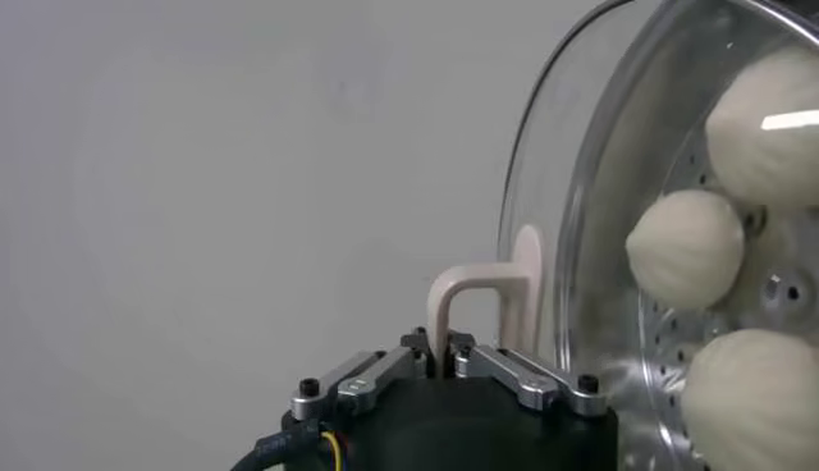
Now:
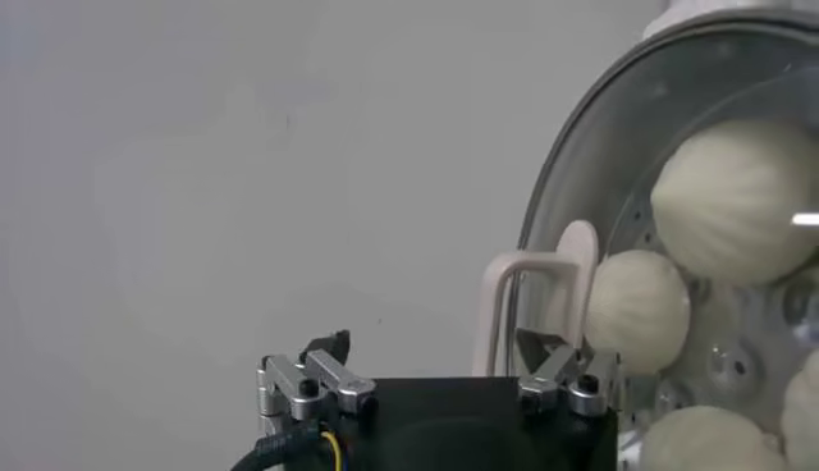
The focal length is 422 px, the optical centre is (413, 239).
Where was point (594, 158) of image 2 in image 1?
[650, 98]
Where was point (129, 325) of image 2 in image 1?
[206, 272]
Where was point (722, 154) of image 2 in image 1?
[783, 74]
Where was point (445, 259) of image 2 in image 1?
[496, 217]
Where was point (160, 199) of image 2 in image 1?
[232, 157]
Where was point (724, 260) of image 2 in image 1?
[780, 180]
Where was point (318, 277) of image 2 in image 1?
[373, 231]
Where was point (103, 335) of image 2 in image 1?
[183, 280]
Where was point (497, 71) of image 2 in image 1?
[552, 29]
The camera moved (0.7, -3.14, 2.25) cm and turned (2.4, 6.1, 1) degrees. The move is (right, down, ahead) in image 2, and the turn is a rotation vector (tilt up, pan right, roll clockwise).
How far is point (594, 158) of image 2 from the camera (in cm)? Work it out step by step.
Same point in image 1: (650, 98)
Lens distortion: small
With the camera's turn undone = (650, 98) rotated by (-2.4, -6.1, -1) degrees = (589, 121)
Shift in y = 121 - 158 = -37 px
Pixels from centre = 121 - 239 = -118 px
Depth = (focal length · move down - pixels from centre · move ahead) / shift = (422 · (-3.14) - (-118) · 2.25) / (-37) = (-1325.08 - (-265.5)) / (-37) = -1059.58 / (-37) = 28.6 cm
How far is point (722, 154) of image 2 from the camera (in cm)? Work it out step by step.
Same point in image 1: (783, 74)
Lens distortion: small
With the camera's turn undone = (783, 74) rotated by (-2.4, -6.1, -1) degrees = (703, 101)
Shift in y = 101 - 154 = -53 px
Pixels from centre = 101 - 239 = -138 px
Depth = (focal length · move down - pixels from centre · move ahead) / shift = (422 · (-3.14) - (-138) · 2.25) / (-53) = (-1325.08 - (-310.5)) / (-53) = -1014.58 / (-53) = 19.1 cm
